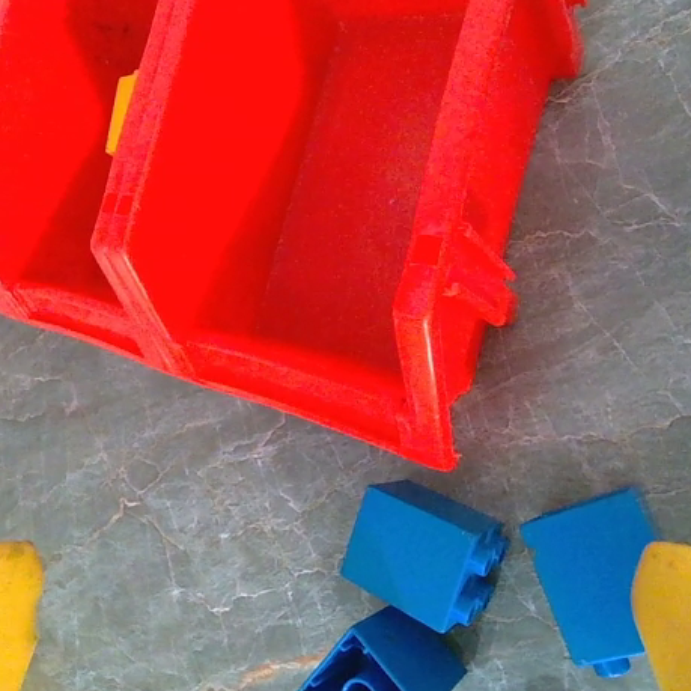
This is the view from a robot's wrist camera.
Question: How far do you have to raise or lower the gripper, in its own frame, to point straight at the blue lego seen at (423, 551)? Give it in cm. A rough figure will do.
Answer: down: 6

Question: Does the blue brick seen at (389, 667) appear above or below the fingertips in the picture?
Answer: below

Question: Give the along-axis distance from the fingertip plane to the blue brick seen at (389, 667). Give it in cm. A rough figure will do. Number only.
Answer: 4

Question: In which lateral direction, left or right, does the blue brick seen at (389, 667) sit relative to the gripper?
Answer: right

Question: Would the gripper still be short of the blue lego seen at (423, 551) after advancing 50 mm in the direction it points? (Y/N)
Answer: Y

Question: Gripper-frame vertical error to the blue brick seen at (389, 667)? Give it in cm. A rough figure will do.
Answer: down: 8

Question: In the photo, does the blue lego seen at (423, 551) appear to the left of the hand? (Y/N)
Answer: N

